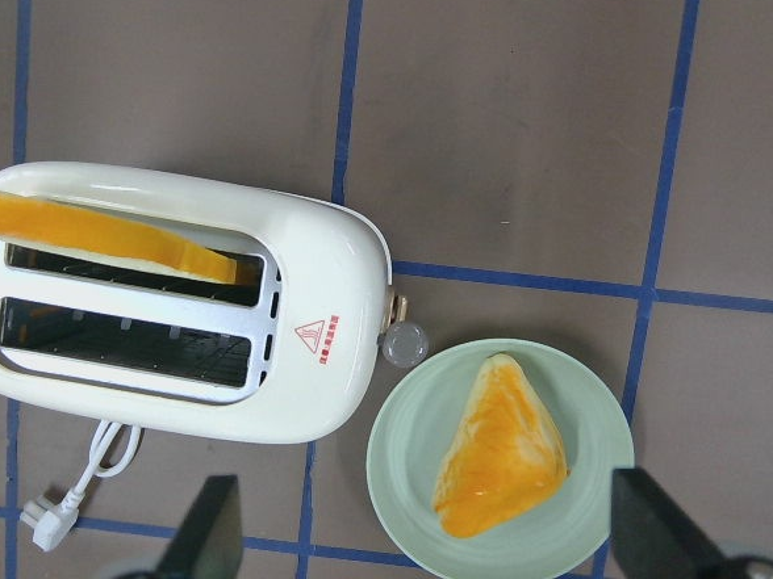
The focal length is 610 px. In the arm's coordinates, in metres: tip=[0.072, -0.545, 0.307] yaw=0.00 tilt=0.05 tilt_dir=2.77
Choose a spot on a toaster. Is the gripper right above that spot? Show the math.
Toaster: at (263, 361)
Where the gripper would land: (413, 352)
Gap right in the picture ≈ -0.076 m
Gap up in the picture ≈ 0.000 m
Picture right, in the arm's axes = (cos(yaw), sin(yaw)) = (cos(0.00), sin(0.00)) = (1.000, 0.000)
Picture up, in the arm's axes = (-sin(yaw), cos(yaw)) = (0.000, 1.000)
Move = gap right * picture right + gap up * picture up = -0.076 * (1.000, 0.000) + 0.000 * (0.000, 1.000) = (-0.076, 0.000) m
Target = tip + move = (0.072, -0.545) + (-0.076, 0.000) = (-0.004, -0.545) m
Distance to move = sqrt((-0.076)^2 + 0.000^2) = 0.076 m
Lined up (within 0.02 m)? 0.076 >= 0.02, so no
